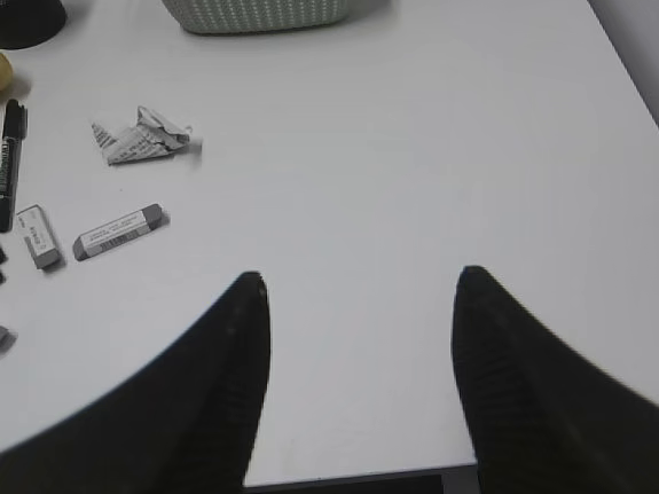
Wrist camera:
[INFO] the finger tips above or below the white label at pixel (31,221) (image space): below
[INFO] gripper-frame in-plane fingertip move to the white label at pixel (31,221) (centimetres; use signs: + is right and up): [-22.7, -10.6]
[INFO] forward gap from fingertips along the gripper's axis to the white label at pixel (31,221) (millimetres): 260
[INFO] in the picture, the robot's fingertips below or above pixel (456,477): above
